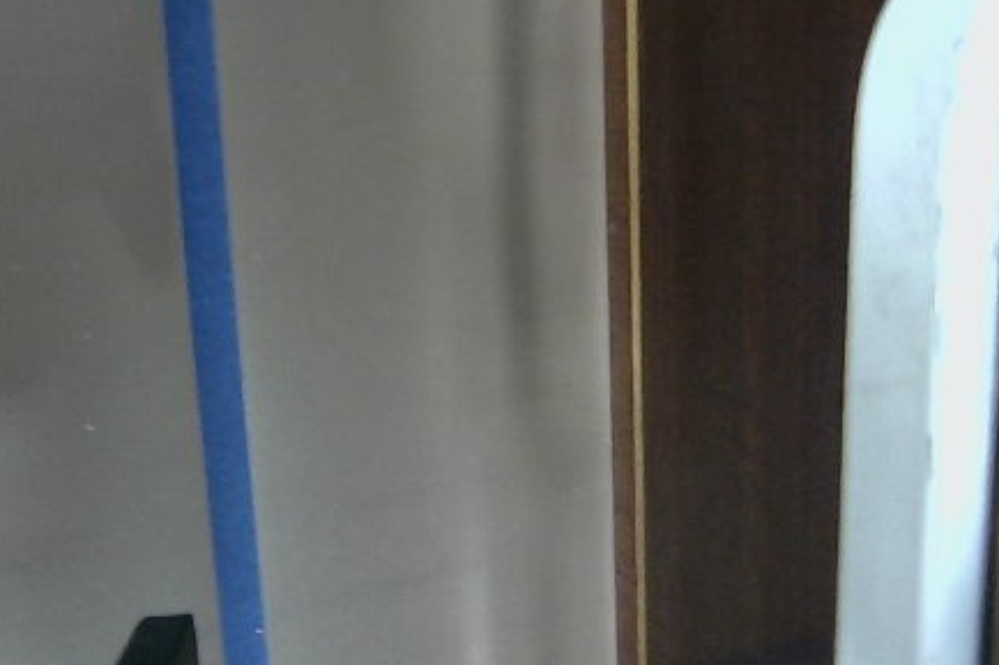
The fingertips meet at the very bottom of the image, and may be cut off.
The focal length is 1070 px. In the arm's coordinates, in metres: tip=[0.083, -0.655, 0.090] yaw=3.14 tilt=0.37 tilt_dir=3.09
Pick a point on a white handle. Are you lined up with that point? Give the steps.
White handle: at (933, 387)
Spot straight below the gripper: (344, 453)
Gap right in the picture ≈ 0.036 m
Gap up in the picture ≈ 0.043 m
Picture right, in the arm's axes = (cos(yaw), sin(yaw)) = (cos(3.14), sin(3.14)) = (-1.000, 0.002)
Picture up, in the arm's axes = (-sin(yaw), cos(yaw)) = (-0.002, -1.000)
Move = gap right · picture right + gap up · picture up = 0.036 · (-1.000, 0.002) + 0.043 · (-0.002, -1.000) = (-0.036, -0.043) m
New position = tip + move = (0.083, -0.655) + (-0.036, -0.043) = (0.047, -0.698) m
Length of the move = √((-0.036)² + (-0.043)²) = 0.056 m
Lined up (within 0.02 m)? 0.056 ≥ 0.02, so no
